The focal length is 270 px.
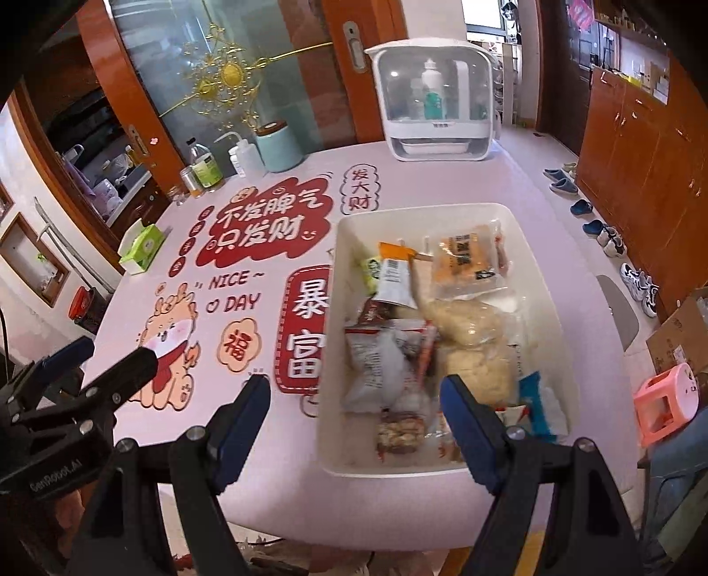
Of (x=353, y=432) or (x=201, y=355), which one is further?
(x=201, y=355)

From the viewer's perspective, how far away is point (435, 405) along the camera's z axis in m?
0.266

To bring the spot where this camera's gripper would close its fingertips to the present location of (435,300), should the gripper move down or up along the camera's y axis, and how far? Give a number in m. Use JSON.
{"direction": "up", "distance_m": 0.043}

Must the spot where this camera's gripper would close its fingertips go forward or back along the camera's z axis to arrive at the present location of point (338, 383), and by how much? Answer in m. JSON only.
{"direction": "forward", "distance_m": 0.144}

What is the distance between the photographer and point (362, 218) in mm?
357

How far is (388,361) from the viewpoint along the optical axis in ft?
0.887

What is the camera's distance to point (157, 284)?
0.527 m

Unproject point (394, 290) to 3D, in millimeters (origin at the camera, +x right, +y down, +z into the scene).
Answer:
(46, -17, 314)

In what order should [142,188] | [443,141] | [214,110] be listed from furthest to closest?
[142,188] > [214,110] > [443,141]

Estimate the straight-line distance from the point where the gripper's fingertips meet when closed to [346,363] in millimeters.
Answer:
176

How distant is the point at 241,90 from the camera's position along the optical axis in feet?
1.766

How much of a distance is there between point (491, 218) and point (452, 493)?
0.354 meters

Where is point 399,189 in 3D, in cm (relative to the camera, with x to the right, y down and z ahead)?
(9.2, -23.7, 51.4)

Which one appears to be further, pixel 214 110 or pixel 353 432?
pixel 214 110

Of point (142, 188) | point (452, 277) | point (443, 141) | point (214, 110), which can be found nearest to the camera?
point (452, 277)

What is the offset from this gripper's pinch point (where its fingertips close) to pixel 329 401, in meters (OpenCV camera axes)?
(-0.025, 0.055, 0.117)

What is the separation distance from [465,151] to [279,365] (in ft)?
1.967

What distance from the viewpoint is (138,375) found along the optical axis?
0.102 meters

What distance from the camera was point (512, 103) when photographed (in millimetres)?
1939

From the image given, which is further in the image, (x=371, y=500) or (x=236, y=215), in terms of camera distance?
(x=236, y=215)

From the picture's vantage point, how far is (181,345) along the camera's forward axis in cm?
40.7

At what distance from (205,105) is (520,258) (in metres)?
0.908

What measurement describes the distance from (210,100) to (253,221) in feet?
1.569

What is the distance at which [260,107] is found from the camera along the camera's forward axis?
0.602m

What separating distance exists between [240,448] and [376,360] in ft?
0.667

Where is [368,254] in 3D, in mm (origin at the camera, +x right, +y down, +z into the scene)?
(21, -78, 407)

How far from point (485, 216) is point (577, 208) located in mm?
1737
